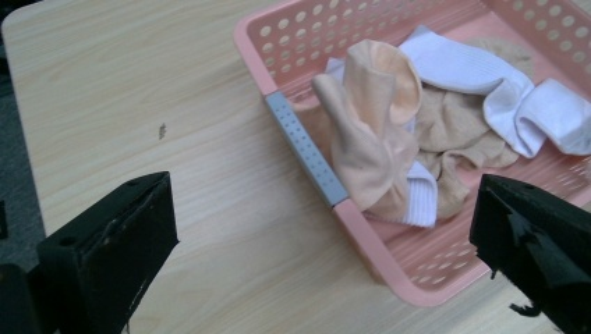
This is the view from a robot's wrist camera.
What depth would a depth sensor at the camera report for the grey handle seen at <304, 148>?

173mm

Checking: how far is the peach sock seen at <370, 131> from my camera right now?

191mm

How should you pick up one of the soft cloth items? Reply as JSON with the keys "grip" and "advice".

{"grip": "gentle pinch", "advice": "Pinch a raised fold and lift slowly so that other items don't come along with it."}

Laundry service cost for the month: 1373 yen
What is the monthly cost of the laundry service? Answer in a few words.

1373 yen

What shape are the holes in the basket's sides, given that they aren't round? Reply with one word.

Round

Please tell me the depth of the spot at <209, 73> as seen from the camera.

295mm

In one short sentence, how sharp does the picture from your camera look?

The picture looks slightly soft and grainy.

